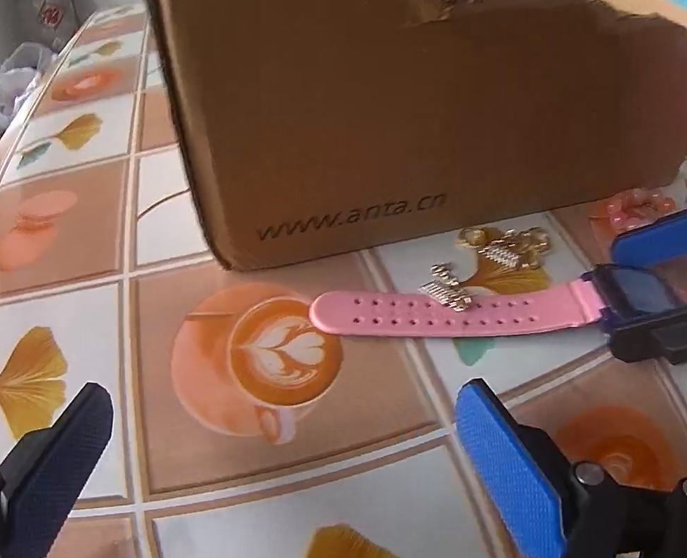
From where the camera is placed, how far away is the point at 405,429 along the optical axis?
0.440 feet

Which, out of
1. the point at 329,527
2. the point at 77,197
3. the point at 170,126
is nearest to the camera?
the point at 329,527

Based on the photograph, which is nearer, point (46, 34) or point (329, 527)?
point (329, 527)

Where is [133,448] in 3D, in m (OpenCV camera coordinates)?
(-0.067, 0.057, 0.122)

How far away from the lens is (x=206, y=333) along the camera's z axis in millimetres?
154

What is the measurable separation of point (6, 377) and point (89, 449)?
0.266ft

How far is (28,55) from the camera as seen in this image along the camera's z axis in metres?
1.214

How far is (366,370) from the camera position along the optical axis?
0.148 metres

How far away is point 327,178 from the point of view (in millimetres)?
150

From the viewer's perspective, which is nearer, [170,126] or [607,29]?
[607,29]

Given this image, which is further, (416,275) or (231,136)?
(416,275)

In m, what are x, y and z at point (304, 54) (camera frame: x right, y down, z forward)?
(-0.009, -0.063, 0.110)

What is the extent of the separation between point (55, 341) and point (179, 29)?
0.421 ft

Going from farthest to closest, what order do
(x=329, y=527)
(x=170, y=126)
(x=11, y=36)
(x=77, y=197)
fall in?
(x=11, y=36)
(x=170, y=126)
(x=77, y=197)
(x=329, y=527)

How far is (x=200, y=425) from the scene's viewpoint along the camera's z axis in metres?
0.130

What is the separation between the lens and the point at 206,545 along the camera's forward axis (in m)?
0.105

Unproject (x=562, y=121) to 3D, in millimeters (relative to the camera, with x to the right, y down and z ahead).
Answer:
(100, -68, 167)

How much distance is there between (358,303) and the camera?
16.5cm

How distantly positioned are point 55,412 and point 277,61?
0.140 meters

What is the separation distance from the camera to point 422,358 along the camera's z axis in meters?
0.151

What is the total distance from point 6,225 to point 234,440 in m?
0.180

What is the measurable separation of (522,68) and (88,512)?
0.214m

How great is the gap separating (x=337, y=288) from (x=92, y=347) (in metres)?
0.100
